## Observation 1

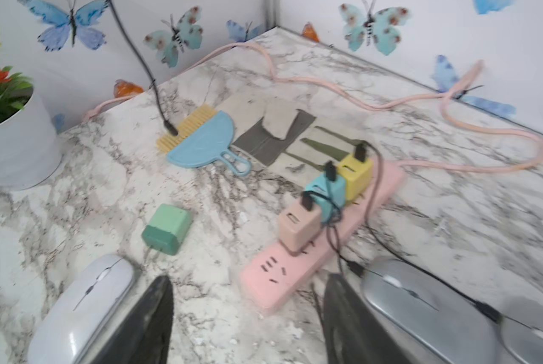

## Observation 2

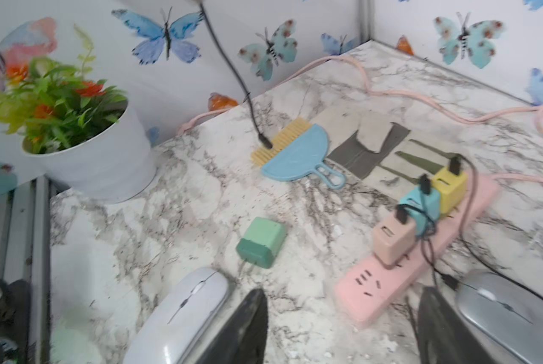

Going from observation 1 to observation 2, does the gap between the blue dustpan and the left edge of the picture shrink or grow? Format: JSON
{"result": "grow"}
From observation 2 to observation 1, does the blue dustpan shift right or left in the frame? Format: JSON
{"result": "left"}
